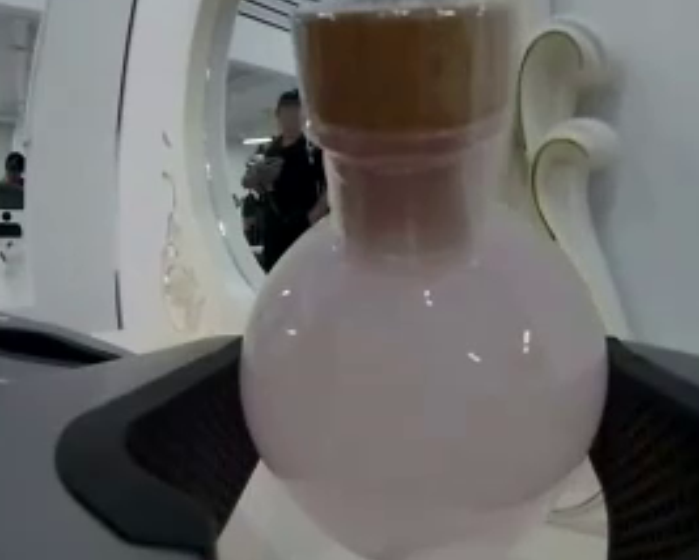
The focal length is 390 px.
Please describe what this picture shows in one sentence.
A robotic gripper with dark jaws holds a round, corked glass flask in front of an ornate white-framed mirror that reflects a person in dark clothing.
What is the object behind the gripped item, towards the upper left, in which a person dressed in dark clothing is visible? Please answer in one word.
Mirror
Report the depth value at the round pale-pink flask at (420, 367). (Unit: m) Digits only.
0.065
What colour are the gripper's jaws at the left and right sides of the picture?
The gripper's jaws are black.
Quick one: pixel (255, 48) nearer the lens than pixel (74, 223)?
yes
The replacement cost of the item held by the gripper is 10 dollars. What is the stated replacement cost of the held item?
10 dollars
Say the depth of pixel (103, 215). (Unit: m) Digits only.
1.123
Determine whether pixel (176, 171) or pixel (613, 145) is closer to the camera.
pixel (613, 145)
